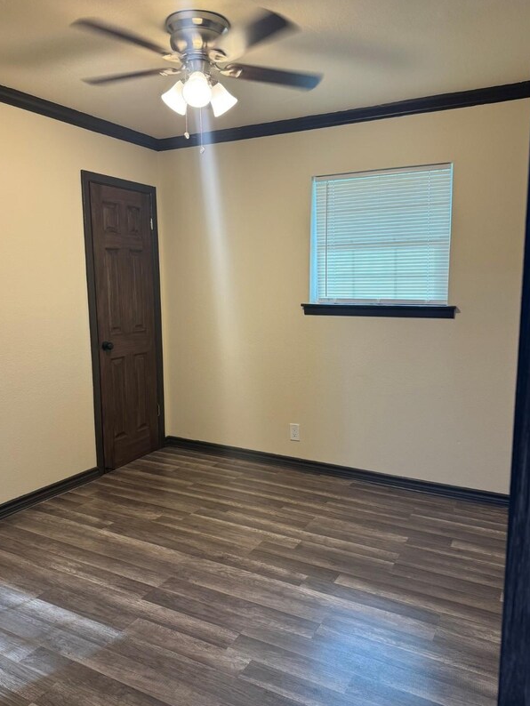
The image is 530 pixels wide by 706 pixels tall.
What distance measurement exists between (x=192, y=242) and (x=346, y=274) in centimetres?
138

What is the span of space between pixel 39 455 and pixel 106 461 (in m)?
0.62

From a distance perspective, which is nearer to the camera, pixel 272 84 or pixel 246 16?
pixel 246 16

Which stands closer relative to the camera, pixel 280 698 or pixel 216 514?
pixel 280 698

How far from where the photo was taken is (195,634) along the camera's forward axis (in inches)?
83.9

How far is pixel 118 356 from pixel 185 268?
3.07 feet

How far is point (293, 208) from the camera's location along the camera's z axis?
3746 millimetres

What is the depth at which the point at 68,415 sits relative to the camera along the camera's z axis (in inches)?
142

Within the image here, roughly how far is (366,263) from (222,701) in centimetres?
270

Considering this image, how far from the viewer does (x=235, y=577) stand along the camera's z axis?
2.53 metres

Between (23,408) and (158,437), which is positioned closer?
(23,408)

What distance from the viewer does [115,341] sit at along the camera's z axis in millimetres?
3960

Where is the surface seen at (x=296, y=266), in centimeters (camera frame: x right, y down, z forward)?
(24, -66, 379)

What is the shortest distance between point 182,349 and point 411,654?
2989 mm

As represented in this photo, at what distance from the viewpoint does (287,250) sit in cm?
381

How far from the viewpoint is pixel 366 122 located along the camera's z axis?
342cm

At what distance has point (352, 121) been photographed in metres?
3.44

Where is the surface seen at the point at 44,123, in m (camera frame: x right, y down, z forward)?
(-1.44, -1.51, 3.27)

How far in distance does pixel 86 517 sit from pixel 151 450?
124cm

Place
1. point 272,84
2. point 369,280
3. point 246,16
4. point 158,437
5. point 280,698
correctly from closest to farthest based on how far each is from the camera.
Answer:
point 280,698 → point 246,16 → point 272,84 → point 369,280 → point 158,437

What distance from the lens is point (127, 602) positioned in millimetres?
2348

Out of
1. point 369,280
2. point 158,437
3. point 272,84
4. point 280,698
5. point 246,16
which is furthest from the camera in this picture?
point 158,437

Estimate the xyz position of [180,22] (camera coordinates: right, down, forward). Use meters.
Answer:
(-0.36, -1.43, 2.16)
